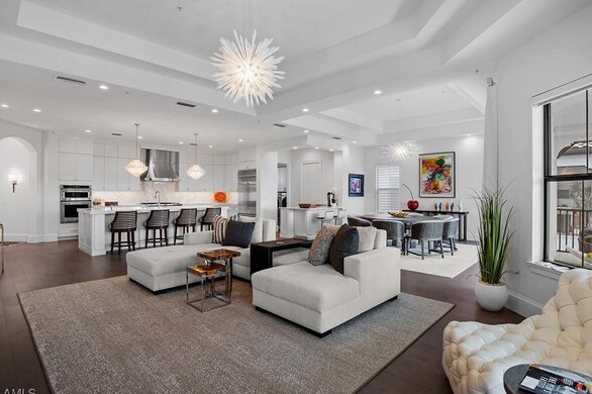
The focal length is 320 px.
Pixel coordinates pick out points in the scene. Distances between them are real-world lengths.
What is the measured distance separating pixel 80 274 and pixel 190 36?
13.2 feet

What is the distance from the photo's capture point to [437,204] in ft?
30.1

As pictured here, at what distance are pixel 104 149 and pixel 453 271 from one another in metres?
9.78

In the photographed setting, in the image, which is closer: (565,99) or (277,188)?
(565,99)

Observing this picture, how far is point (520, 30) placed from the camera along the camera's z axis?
10.4ft

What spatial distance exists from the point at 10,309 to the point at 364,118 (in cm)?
815

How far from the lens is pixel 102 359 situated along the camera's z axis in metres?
2.53

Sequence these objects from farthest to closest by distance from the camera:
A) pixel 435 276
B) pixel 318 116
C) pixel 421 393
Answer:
pixel 318 116 > pixel 435 276 > pixel 421 393

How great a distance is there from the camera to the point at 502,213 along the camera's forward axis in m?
3.83

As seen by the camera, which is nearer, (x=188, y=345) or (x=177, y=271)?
(x=188, y=345)

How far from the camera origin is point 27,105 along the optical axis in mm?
5625

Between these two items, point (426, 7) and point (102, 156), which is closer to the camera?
point (426, 7)

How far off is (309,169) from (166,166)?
500cm

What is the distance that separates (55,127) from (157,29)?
5.47m

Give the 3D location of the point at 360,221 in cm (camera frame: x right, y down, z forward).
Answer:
(117, 45, 586)

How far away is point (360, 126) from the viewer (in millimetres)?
8977

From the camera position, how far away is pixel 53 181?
8429 millimetres

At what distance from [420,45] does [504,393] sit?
12.2 feet

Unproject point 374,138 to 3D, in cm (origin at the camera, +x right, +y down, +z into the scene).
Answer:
(244, -182, 1000)

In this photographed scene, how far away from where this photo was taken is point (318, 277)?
3256mm

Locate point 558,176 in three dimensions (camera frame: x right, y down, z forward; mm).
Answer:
(2707, -216, 3351)

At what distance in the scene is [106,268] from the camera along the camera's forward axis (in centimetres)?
546

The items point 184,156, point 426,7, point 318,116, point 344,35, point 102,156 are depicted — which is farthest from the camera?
point 184,156
